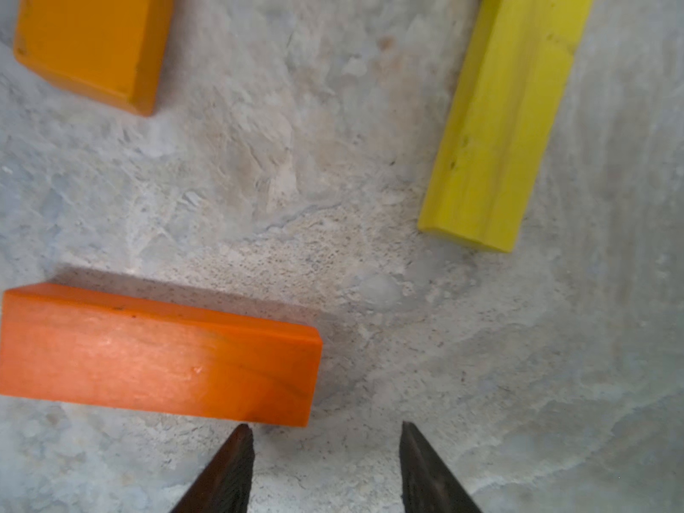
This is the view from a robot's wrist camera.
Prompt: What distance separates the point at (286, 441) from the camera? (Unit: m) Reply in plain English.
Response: Around 0.106 m.

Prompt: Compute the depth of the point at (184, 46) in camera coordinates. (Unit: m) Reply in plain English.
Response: 0.090 m.

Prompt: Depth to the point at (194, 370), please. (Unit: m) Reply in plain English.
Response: Estimated at 0.082 m.

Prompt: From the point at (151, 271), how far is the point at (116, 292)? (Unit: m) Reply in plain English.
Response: It comes to 0.013 m.

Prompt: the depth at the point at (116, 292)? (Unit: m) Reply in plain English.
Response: Somewhere near 0.091 m.

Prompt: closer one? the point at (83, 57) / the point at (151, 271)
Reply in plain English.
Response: I'd say the point at (83, 57).

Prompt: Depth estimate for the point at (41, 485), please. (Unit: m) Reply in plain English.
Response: The depth is 0.089 m.

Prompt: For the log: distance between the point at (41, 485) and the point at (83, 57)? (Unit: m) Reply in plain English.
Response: Roughly 0.130 m.

